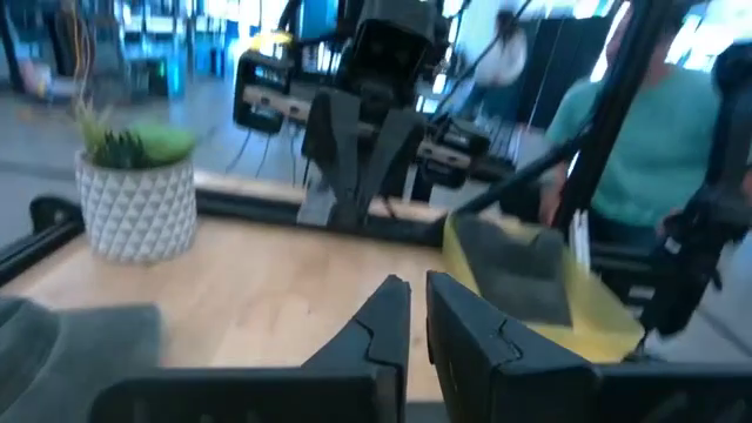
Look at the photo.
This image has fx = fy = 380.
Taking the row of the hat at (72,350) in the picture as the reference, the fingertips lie above it.
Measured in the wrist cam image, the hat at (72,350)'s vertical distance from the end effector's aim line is 0.157 m down.
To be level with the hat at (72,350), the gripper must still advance 0.157 m.
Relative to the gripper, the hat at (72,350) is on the left.
